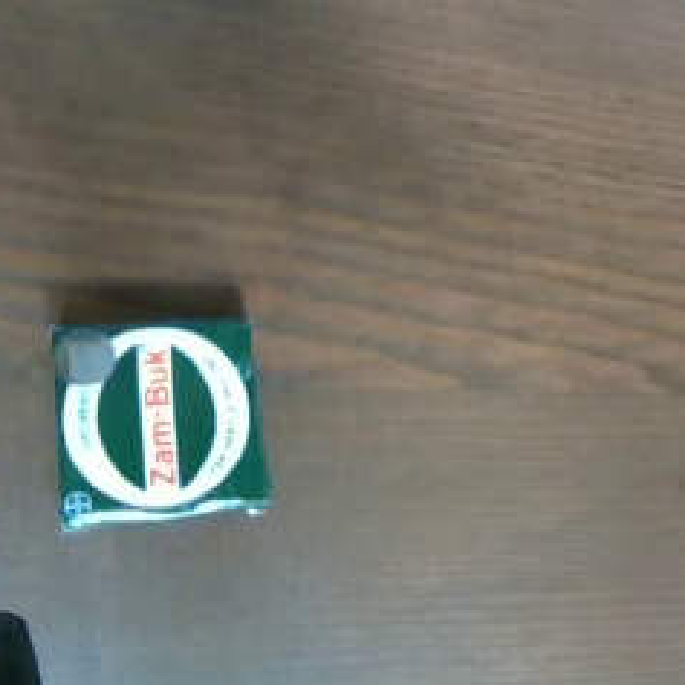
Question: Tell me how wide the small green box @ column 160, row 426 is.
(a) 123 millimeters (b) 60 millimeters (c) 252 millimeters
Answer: b

